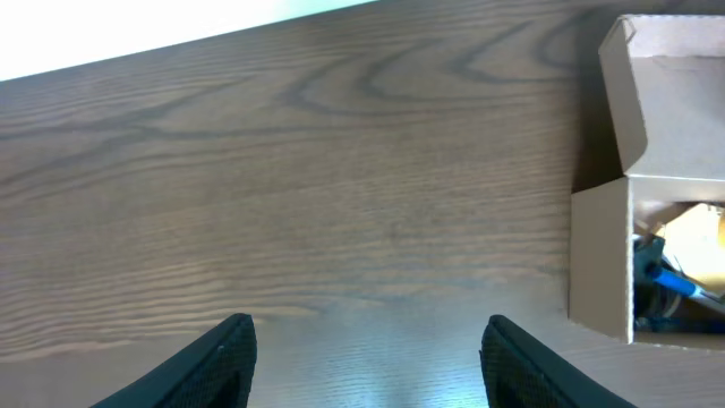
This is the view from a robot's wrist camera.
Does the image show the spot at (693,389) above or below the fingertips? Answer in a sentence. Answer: The spot at (693,389) appears below the fingertips in the image.
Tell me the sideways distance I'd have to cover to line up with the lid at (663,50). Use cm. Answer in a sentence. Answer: Compared with the fingertips, the lid at (663,50) sits off to the side by 28.2 centimeters to the right.
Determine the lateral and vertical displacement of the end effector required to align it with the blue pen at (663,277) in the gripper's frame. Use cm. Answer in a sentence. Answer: To center the blue pen at (663,277) on the tool axis, the gripper moves 28.5 centimeters to the right and 14.3 centimeters down.
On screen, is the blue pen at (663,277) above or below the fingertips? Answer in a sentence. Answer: In the 2D image, the blue pen at (663,277) is above the fingertips.
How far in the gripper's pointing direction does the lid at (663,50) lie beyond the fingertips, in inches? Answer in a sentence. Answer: In the gripper's forward direction, the gap from the tips to the lid at (663,50) measures 12.0 inches.
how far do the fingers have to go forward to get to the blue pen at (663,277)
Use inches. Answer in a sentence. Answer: The remaining forward travel before the fingers are even with the blue pen at (663,277) is 8.3 inches.
